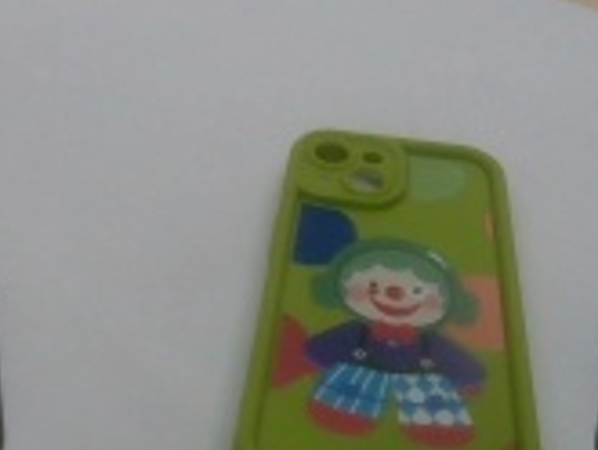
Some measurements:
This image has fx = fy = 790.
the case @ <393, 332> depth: 8.7 inches
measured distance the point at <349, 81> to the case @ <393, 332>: 6.0 inches
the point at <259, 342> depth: 8.4 inches
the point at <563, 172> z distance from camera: 12.1 inches
